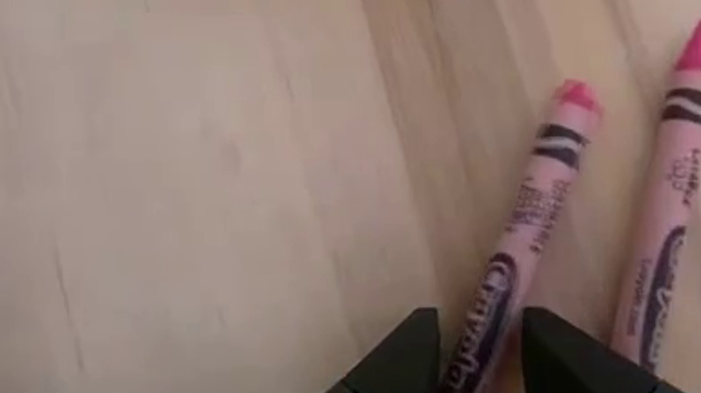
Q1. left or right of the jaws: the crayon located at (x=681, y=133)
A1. right

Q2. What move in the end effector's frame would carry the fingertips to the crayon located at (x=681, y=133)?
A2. right by 38 mm, up by 33 mm and forward by 17 mm

